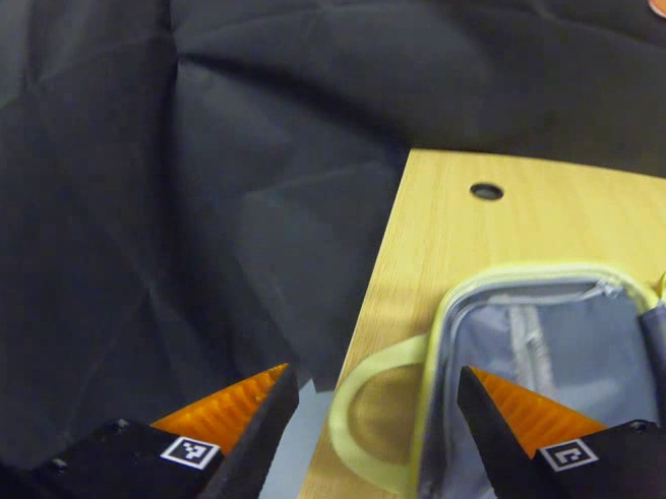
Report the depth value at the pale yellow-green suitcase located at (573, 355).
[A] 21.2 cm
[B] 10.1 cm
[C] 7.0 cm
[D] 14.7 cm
A
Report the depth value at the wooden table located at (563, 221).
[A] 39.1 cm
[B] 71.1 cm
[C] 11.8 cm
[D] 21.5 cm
A
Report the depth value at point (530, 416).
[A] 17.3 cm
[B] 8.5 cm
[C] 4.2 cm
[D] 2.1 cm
B
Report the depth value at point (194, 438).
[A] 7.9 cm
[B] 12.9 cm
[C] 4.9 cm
A
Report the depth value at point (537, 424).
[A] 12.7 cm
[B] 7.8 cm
B
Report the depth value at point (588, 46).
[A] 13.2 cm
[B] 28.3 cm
B
